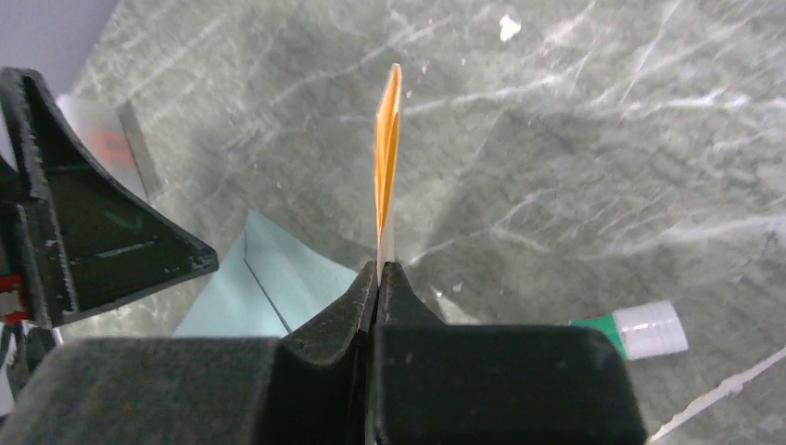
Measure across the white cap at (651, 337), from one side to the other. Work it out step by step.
True size: about 2.0 cm
Opposite edges: (644, 304), (656, 355)
Apparent size = sqrt((656 - 644)^2 + (355 - 304)^2) = 52 px
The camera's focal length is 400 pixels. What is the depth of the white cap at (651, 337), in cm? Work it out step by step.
Distance = focal length * true size / apparent size = 400 * 2.0 / 52 = 15.4 cm
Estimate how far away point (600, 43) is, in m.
0.187
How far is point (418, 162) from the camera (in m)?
0.224
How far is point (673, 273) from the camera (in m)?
0.167
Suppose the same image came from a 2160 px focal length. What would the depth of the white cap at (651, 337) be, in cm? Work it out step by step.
Distance = focal length * true size / apparent size = 2160 * 2.0 / 52 = 83.1 cm
